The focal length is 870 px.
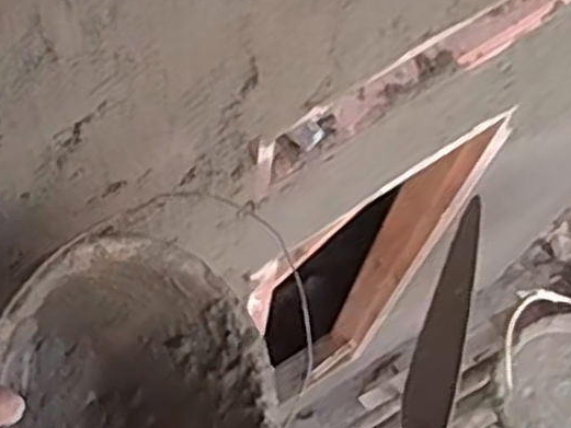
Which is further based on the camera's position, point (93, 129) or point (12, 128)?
point (93, 129)

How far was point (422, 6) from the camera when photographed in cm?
80.0

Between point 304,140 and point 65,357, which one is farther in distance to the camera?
point 304,140

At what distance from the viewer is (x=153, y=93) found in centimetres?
62.8

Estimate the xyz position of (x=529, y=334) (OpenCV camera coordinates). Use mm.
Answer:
(341, 171, 1262)

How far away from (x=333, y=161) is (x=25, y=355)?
42.0cm

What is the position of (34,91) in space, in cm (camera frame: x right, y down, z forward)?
(-15.5, -7.6, 53.2)

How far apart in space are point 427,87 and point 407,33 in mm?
174

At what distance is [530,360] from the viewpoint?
125.4 centimetres

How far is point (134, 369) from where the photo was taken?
2.537ft

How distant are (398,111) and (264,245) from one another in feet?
0.764

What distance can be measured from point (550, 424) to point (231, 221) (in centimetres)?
58.2

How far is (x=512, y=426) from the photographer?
118.6 cm

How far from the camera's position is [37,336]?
0.751 metres

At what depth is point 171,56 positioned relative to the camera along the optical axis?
59.9 centimetres

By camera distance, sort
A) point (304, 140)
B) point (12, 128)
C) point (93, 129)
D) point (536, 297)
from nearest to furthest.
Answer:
point (12, 128), point (93, 129), point (304, 140), point (536, 297)

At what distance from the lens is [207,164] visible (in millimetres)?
797

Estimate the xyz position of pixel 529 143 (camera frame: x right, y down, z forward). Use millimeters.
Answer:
(410, -116, 1547)

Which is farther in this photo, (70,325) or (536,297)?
(536,297)

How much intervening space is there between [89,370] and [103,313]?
83 mm

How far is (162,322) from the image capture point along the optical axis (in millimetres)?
712

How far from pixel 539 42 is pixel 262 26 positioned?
0.562 m

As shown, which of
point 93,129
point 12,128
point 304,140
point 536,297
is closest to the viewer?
point 12,128
